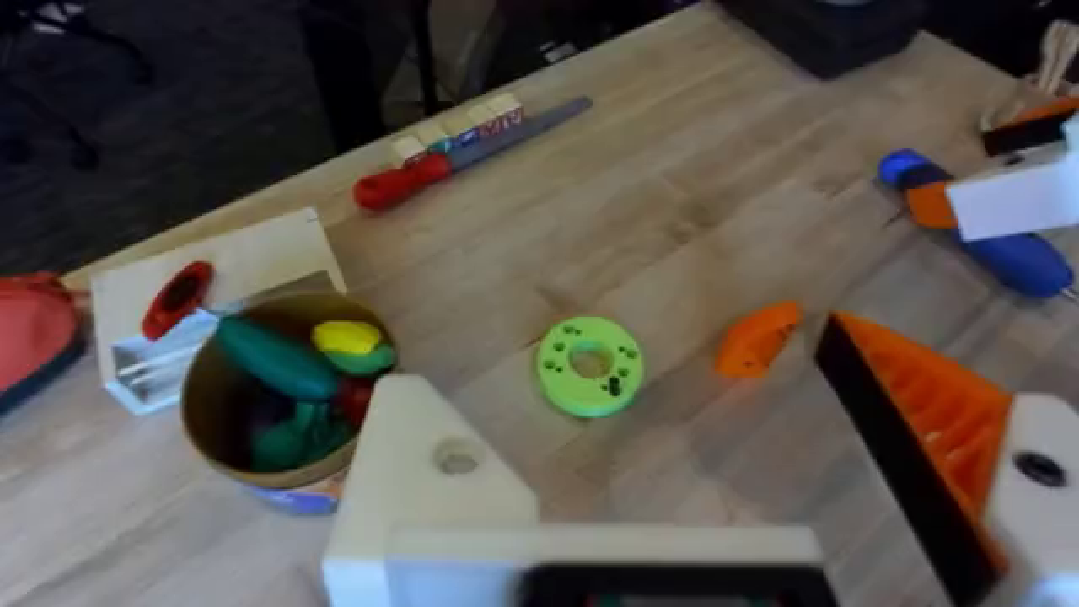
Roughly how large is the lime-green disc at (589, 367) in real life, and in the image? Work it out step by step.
Real size ≈ 8.7 cm
Opposite edges: (536, 367), (643, 367)
Size in the image = 643 - 536 = 107 px
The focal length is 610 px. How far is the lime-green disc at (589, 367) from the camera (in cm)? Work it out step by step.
Distance from the camera = focal length * real size / size in the image = 610 * 8.7 / 107 = 49.6 cm
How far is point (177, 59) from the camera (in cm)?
234.6
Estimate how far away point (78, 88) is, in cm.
222.3
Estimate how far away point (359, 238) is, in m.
0.609
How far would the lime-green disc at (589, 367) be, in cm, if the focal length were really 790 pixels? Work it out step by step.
Distance from the camera = focal length * real size / size in the image = 790 * 8.7 / 107 = 64.2 cm
